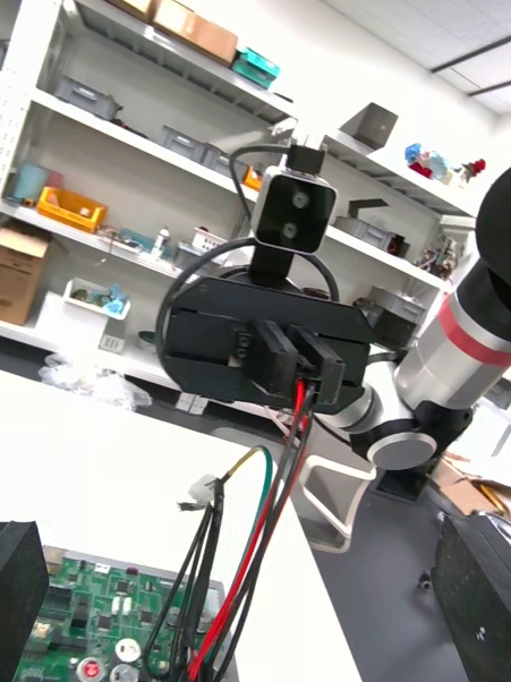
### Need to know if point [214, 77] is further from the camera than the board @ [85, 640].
yep

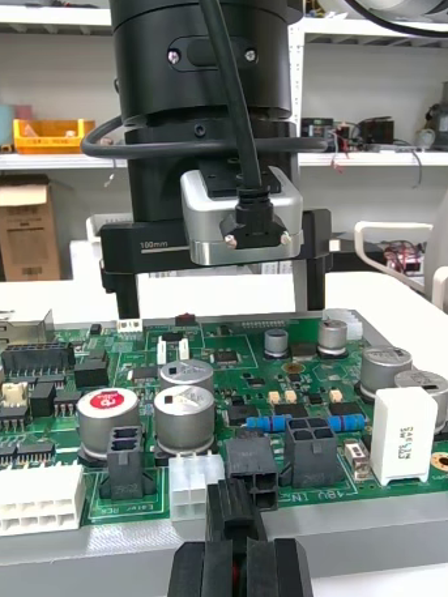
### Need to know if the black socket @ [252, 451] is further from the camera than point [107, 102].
nope

